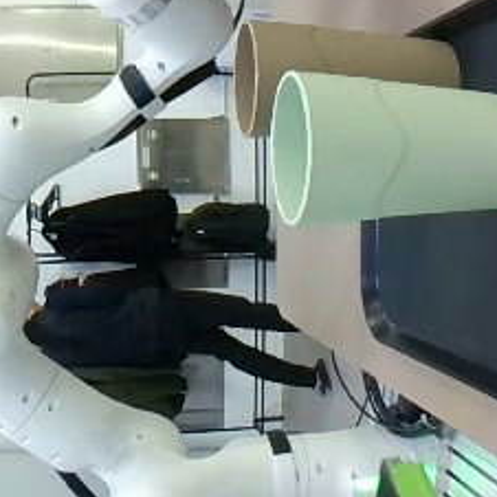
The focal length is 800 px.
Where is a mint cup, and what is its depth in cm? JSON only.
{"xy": [368, 148], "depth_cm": 39.8}
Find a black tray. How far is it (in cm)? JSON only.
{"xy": [460, 289], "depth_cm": 55.4}
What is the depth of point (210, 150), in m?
4.488
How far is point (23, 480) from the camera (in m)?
4.447
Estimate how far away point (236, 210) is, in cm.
410.9
